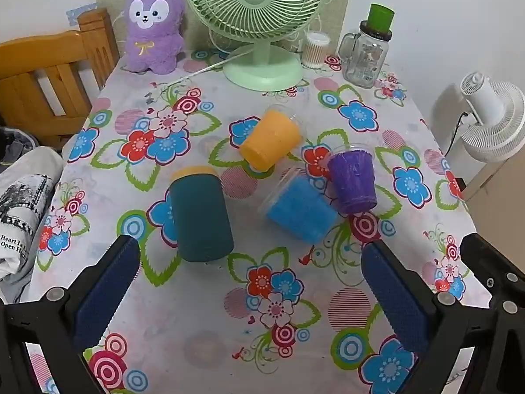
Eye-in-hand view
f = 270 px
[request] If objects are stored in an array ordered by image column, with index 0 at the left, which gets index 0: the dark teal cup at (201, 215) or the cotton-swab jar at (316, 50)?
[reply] The dark teal cup
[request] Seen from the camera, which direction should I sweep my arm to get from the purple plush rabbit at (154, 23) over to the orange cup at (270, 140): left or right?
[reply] Right
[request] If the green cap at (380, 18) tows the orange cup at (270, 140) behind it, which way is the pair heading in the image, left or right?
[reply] Right
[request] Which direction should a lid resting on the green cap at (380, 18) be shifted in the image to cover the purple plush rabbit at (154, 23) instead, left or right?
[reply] Left
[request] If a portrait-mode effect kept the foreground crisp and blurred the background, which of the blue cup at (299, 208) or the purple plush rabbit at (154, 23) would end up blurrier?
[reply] The purple plush rabbit
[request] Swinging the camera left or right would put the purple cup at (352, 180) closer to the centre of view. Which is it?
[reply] Right
